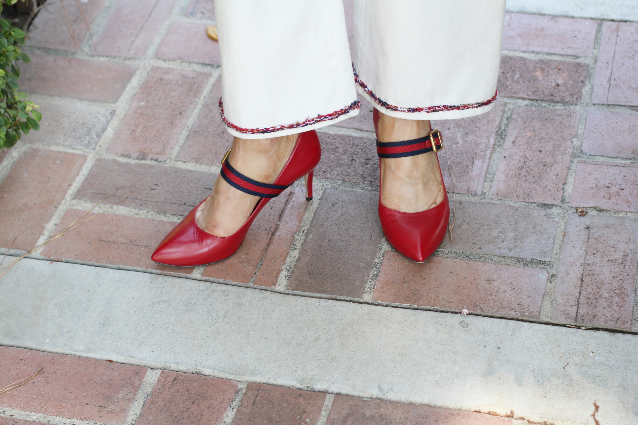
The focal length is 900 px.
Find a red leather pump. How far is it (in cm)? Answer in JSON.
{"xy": [219, 247], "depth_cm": 106.3}
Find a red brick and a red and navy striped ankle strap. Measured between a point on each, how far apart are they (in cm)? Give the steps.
Red brick: pixel (461, 285), depth ≈ 103.9 cm
Red and navy striped ankle strap: pixel (411, 146), depth ≈ 104.6 cm
Offset across the image ≈ 17.3 cm
Depth offset = 104.6 - 103.9 = 0.7 cm
Distance = √(offset across the image² + depth offset²) = √(17.3² + 0.7²) = 17.3 cm
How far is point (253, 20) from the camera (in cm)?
88.7
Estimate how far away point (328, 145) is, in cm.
122.3
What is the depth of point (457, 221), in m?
1.107
